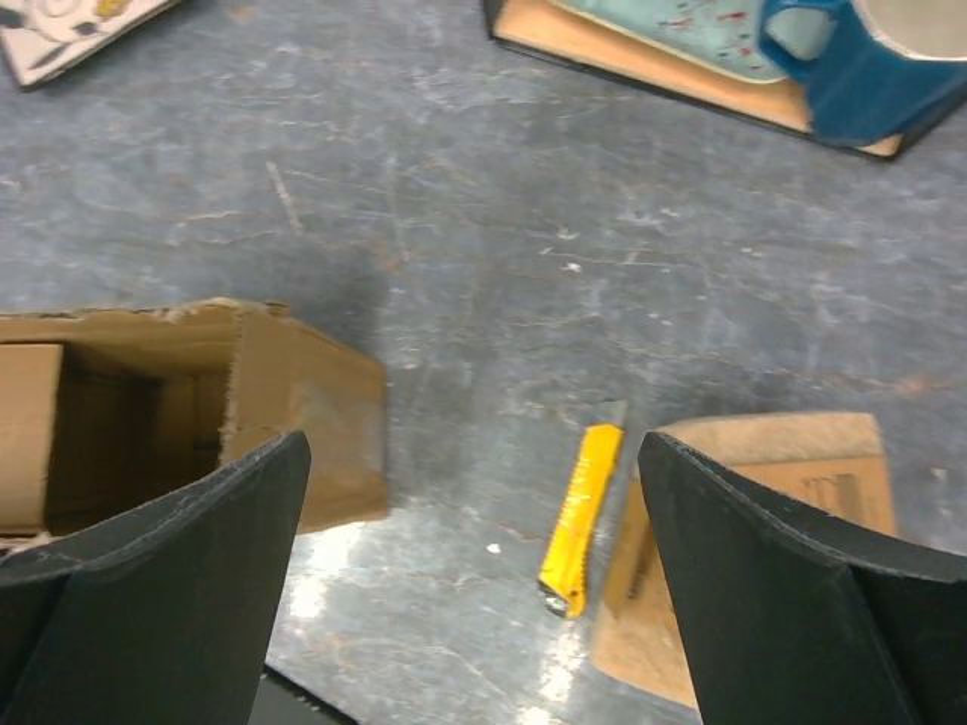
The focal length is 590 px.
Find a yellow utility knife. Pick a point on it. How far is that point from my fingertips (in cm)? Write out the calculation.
Where the fingertips would meet: at (473, 446), depth ≈ 14.9 cm
Yellow utility knife: at (562, 582), depth ≈ 38.3 cm
Ahead = object depth - fingertip depth = 38.3 - 14.9 = 23.4 cm
Right of the fingertips ≈ 5.5 cm
Down from the fingertips ≈ 12.1 cm
Total distance = √(ahead² + right² + down²) = √(23.4² + 5.5² + 12.1²) = 26.9 cm
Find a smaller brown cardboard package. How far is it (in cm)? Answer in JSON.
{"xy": [824, 459], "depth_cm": 29.8}
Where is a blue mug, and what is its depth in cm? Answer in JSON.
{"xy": [892, 61], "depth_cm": 28.5}
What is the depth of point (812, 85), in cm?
35.3
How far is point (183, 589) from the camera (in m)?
0.088
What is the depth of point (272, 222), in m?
0.459
